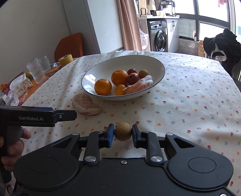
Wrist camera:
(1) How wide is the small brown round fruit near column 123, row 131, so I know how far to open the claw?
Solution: 0.021 m
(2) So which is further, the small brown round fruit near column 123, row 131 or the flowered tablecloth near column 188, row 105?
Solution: the flowered tablecloth
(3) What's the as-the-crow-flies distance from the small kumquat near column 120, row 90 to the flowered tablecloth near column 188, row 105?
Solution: 0.142 m
